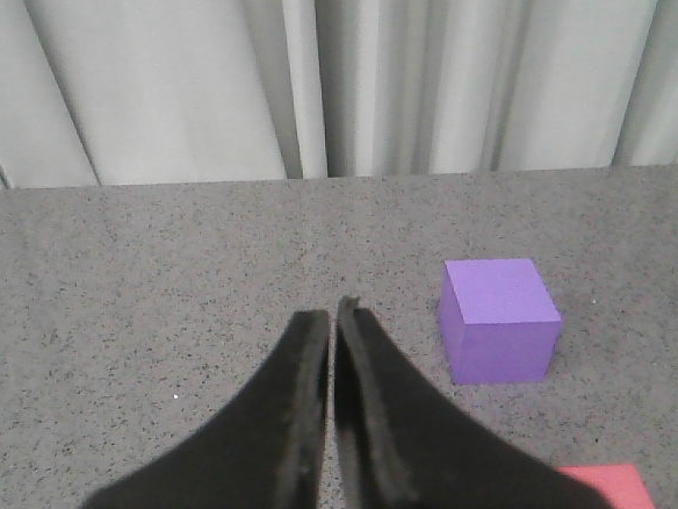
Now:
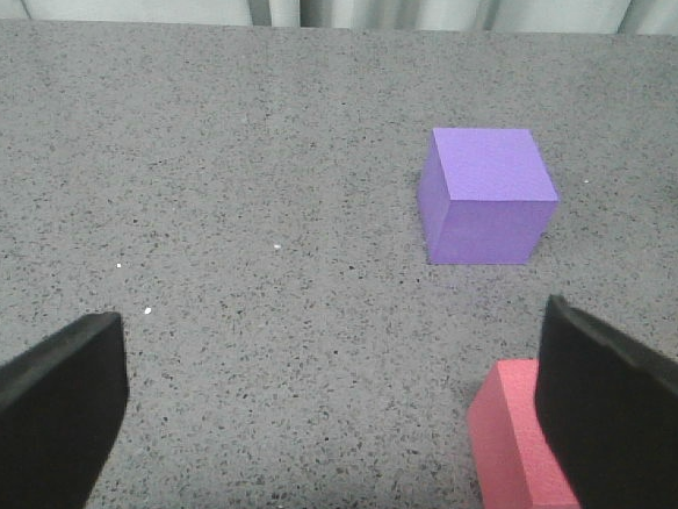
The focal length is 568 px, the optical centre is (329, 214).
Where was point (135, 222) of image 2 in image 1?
[189, 356]
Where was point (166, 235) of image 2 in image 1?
[216, 366]
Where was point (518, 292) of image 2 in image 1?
[538, 408]
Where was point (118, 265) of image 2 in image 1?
[175, 396]
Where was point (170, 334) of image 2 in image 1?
hidden
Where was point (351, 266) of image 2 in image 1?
hidden
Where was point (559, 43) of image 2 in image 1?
[557, 178]
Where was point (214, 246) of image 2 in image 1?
hidden
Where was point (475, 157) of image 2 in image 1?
[484, 285]
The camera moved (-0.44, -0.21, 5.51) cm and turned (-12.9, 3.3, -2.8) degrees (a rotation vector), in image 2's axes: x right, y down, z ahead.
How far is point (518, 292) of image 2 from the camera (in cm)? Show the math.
In image 1: (538, 408)
Lens distortion: small
Corrected for the turn = (538, 408) rotated by (12.9, -3.3, 2.8) degrees = (486, 279)
Shift in x = 486 - 518 = -32 px
Pixels from centre = 486 - 329 = 157 px
Depth = (focal length * move right - pixels from centre * move ahead) / shift = (568 * (-0.44) - 157 * 5.51) / (-32) = (-249.92 - 865.07) / (-32) = -1114.99 / (-32) = 34.8 cm
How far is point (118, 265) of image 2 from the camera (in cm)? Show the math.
In image 1: (175, 396)
Lens distortion: small
Corrected for the turn = (175, 396) rotated by (12.9, -3.3, 2.8) degrees = (141, 256)
Shift in x = 141 - 118 = 23 px
Pixels from centre = 141 - 329 = -188 px
Depth = (focal length * move right - pixels from centre * move ahead) / shift = (568 * (-0.44) - (-188) * 5.51) / 23 = (-249.92 - (-1035.88)) / 23 = 785.96 / 23 = 34.2 cm
